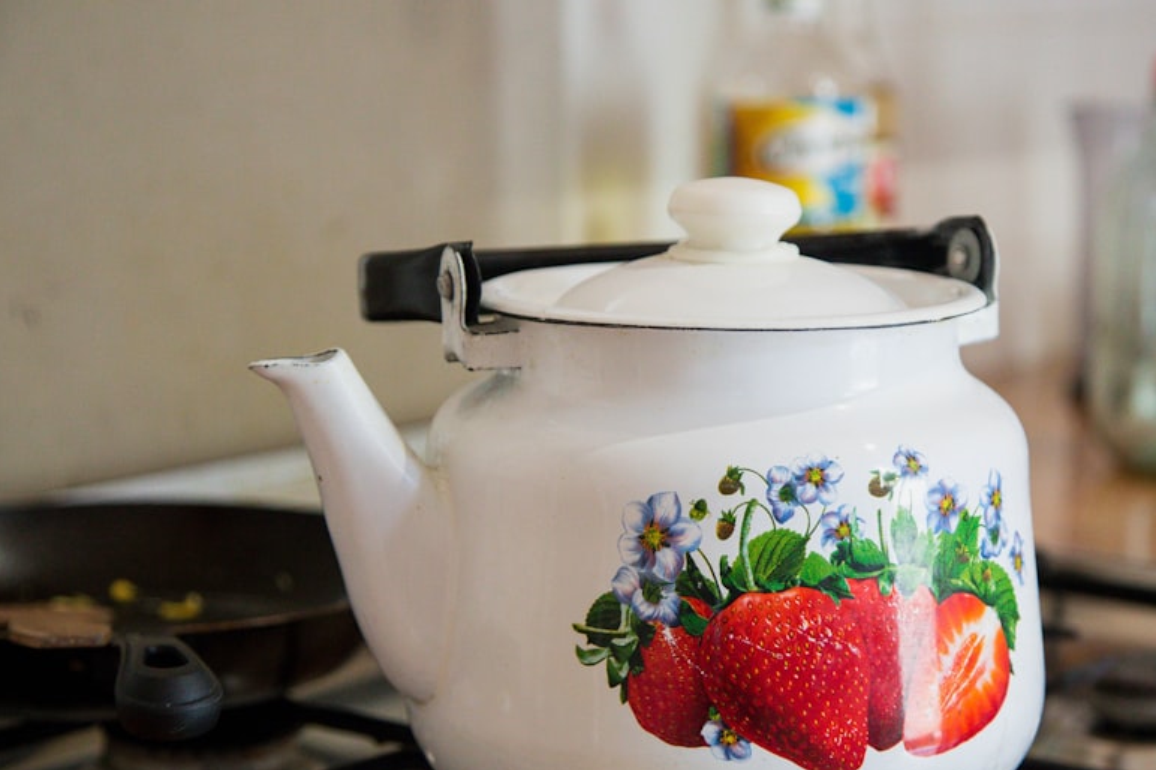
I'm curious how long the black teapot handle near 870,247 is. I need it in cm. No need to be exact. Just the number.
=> 22
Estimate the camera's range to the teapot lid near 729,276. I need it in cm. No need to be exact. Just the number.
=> 89
